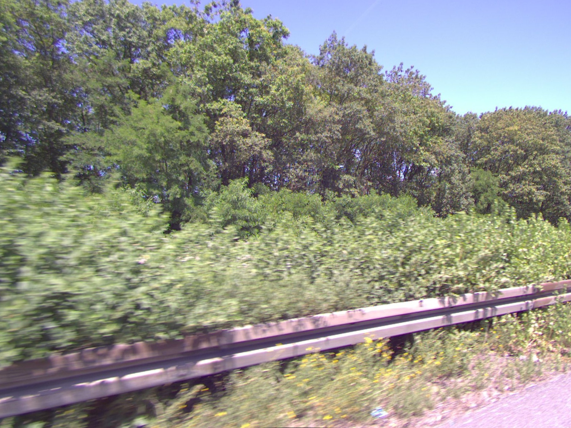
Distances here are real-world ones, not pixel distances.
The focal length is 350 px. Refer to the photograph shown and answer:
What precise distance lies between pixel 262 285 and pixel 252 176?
115 feet

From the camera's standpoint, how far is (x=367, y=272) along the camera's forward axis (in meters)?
3.41

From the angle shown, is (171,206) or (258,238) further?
(171,206)

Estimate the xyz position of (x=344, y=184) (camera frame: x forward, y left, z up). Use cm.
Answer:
(3587, -609, 289)

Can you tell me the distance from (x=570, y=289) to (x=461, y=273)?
2.56 metres

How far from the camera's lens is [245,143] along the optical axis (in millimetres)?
35290

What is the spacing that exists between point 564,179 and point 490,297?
198ft

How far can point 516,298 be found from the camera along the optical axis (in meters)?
4.21

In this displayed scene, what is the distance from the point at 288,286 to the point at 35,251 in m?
1.62

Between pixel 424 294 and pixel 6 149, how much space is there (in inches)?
1404

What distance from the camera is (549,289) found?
4338mm

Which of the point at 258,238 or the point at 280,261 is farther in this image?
the point at 280,261

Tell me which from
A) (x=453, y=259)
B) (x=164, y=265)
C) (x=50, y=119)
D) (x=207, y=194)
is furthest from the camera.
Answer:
(x=50, y=119)

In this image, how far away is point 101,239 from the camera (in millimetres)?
2135

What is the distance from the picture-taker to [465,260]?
349cm

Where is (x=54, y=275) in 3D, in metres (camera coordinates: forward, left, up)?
(2.17, 1.38, -0.36)

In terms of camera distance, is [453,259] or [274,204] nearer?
[453,259]

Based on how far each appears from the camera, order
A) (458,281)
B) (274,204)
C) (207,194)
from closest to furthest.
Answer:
(458,281), (207,194), (274,204)

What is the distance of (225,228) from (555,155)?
6602cm

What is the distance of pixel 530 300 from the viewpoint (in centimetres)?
432

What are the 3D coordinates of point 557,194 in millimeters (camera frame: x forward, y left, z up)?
(51581, -41255, 2761)

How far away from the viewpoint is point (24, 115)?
1320 inches

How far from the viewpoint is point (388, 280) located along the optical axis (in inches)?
134
